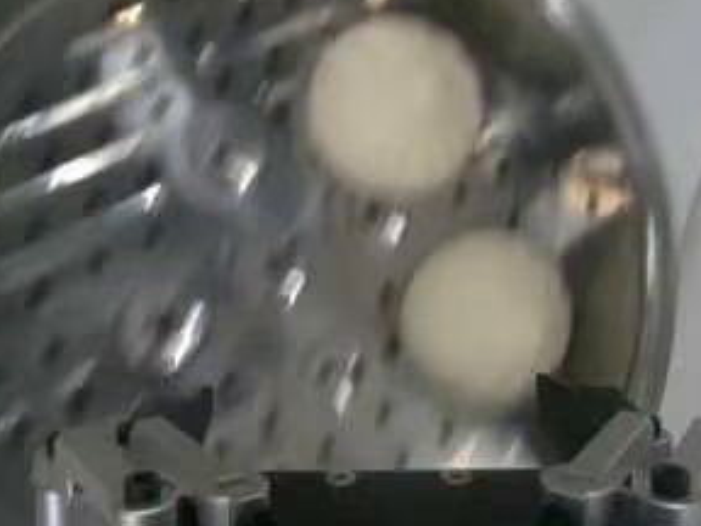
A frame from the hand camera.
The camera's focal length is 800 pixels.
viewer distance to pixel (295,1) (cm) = 34.9
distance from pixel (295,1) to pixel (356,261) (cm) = 11.8
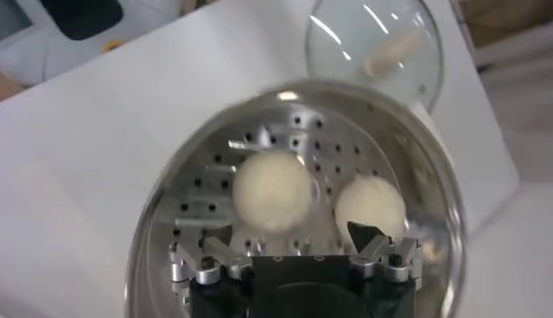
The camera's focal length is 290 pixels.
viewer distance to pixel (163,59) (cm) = 38.6
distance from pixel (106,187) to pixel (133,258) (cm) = 22.0
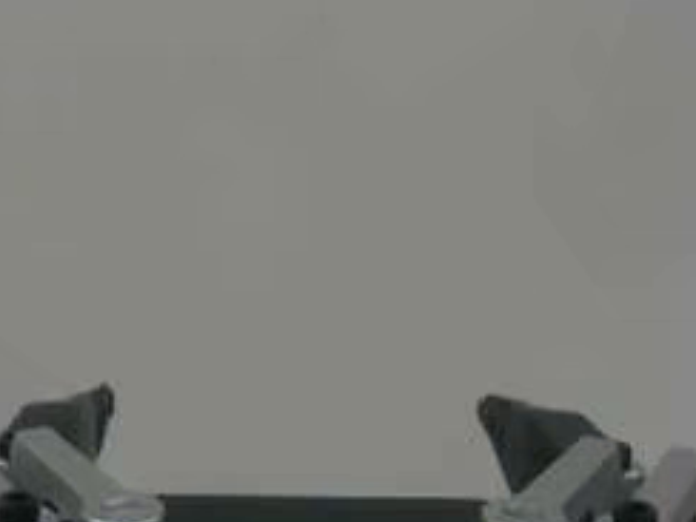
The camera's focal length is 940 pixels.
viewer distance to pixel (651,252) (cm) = 66.0
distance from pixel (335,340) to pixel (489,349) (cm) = 11.0
